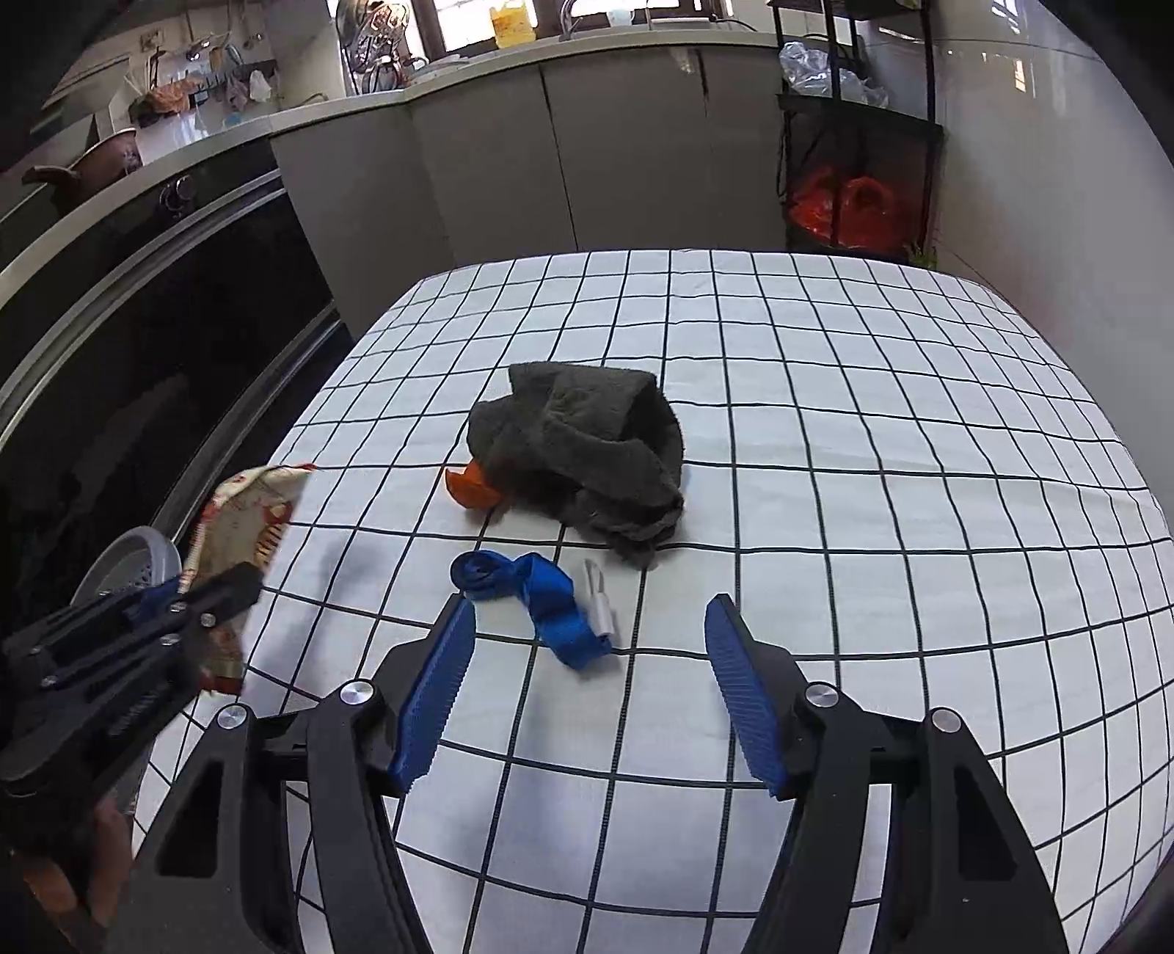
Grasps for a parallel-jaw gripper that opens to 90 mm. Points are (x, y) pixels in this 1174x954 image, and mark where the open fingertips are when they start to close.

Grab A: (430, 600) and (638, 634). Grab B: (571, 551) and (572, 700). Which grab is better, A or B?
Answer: A

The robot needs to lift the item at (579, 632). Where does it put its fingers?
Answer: [[459, 611], [672, 597]]

